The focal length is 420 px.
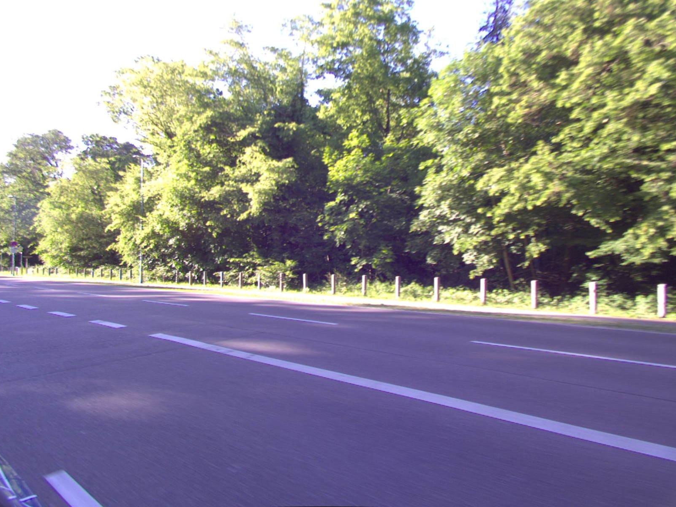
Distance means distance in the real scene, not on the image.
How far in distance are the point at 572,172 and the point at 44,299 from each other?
1771 centimetres

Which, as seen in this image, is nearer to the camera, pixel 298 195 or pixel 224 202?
pixel 224 202

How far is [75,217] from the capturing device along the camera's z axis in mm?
34823

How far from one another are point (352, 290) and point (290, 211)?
6931 mm

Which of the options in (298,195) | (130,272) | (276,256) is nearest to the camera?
(276,256)

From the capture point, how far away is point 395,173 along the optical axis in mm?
19900

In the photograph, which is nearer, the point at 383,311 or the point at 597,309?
the point at 383,311

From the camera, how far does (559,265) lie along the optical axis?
68.2 ft

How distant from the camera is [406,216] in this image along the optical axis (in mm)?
18833

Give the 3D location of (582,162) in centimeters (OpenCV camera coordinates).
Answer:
(682, -246, 1195)

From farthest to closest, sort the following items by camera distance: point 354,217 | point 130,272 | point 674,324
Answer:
point 130,272
point 354,217
point 674,324

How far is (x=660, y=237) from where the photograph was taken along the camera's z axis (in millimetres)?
10758

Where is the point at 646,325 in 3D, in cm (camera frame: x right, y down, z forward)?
(618, 140, 860)

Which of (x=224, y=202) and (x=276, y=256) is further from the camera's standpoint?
(x=224, y=202)

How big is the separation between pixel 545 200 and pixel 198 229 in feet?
67.9

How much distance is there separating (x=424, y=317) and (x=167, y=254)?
2250 centimetres

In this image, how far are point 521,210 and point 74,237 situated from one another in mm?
35057

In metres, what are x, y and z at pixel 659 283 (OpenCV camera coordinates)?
(10.31, 0.94, 13.81)

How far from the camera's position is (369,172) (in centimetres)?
1953

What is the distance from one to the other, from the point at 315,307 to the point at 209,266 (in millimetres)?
16118

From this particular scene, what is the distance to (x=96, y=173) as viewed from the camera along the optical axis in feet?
126

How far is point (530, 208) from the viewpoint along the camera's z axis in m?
13.7

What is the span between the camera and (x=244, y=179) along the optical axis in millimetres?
23738
